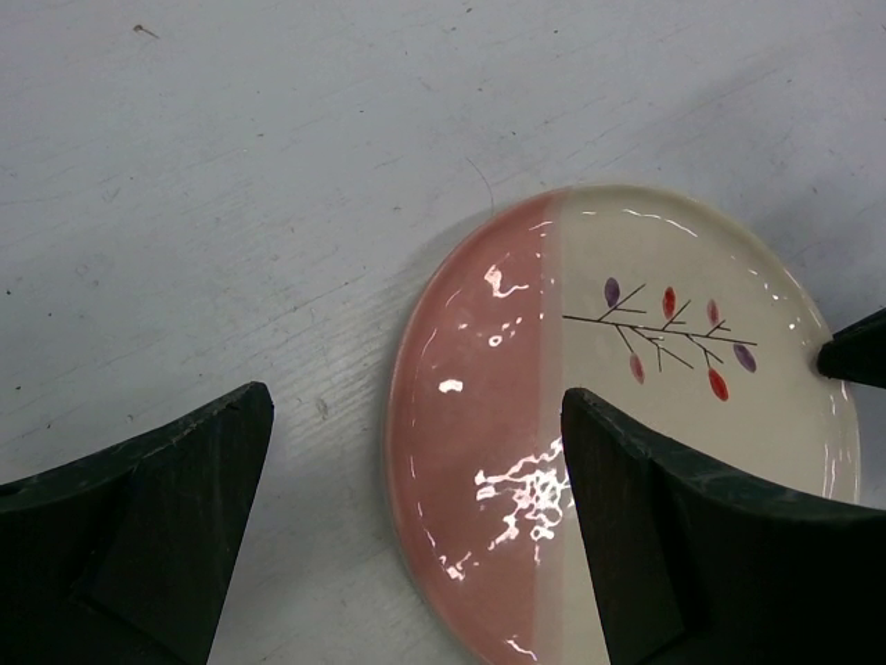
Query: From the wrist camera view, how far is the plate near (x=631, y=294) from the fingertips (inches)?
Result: about 5.7 in
